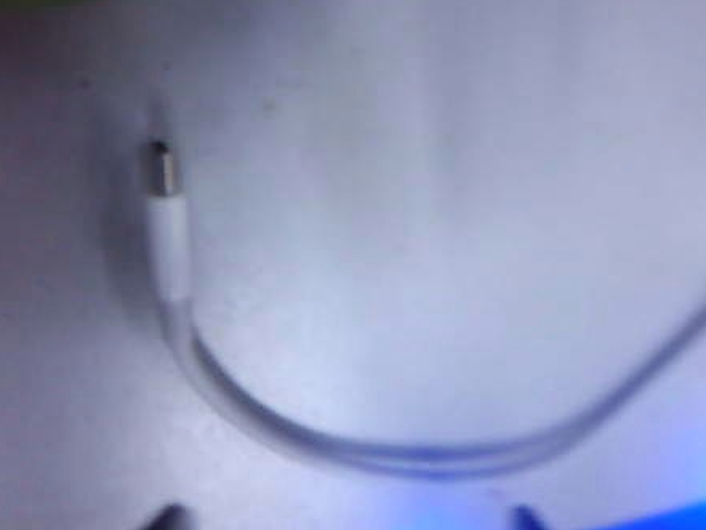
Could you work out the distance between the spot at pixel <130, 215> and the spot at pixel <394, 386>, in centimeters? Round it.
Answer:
6 centimeters or so.
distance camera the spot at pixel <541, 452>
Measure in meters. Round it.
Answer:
0.17 meters, roughly.
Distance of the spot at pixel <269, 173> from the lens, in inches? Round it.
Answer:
It's about 5 inches away.
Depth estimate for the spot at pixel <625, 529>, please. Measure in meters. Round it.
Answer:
0.18 meters.
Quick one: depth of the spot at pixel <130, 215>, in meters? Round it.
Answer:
0.13 meters, roughly.
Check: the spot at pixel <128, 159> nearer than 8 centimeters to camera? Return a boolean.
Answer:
False
